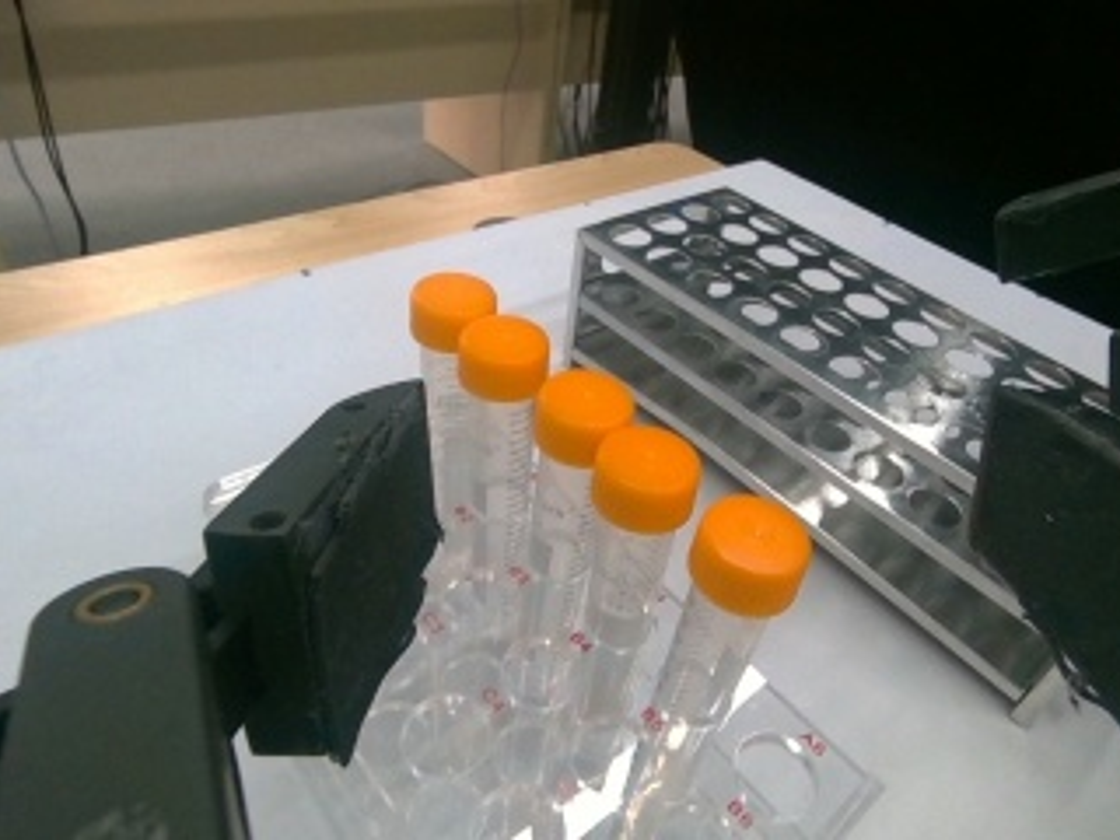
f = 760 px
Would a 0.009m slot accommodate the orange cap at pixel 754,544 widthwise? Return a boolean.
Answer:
false
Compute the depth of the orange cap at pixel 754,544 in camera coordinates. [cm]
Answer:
Roughly 13.4cm.
